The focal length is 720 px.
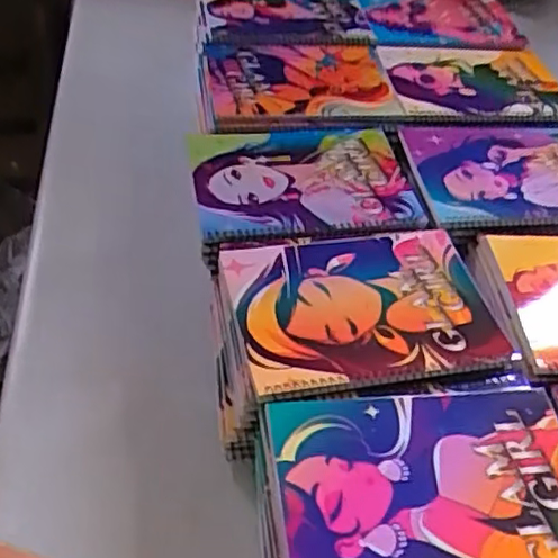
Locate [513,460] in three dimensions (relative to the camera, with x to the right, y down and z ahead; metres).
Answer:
(0.153, 0.118, 0.465)

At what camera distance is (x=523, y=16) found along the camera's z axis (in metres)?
1.221

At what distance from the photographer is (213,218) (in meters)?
0.602

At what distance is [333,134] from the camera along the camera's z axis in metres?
0.711

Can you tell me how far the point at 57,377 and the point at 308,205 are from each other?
25.8 cm

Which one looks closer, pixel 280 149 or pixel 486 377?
pixel 486 377

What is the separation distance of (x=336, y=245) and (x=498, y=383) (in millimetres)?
171

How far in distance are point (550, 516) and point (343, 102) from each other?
46.2 cm

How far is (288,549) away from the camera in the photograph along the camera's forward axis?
0.414 metres

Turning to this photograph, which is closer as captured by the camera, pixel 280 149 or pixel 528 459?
pixel 528 459

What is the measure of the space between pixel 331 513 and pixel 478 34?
662 millimetres

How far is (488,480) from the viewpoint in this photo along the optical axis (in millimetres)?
453

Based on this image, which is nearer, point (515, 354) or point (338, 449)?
point (338, 449)

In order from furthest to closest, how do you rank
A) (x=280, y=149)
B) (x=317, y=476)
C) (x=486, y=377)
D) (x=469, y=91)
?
(x=469, y=91) > (x=280, y=149) > (x=486, y=377) > (x=317, y=476)

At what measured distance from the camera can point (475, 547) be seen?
0.421 meters

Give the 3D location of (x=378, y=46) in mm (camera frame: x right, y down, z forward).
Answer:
(116, -271, 843)

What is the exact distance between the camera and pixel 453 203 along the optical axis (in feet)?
2.130

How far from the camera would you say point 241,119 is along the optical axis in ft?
2.376

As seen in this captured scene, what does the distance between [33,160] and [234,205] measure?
89.8cm

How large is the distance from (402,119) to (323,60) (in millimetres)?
128

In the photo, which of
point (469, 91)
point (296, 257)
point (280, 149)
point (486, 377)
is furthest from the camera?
point (469, 91)

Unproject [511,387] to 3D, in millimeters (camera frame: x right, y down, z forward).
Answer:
(166, 78, 512)

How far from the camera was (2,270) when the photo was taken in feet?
4.389
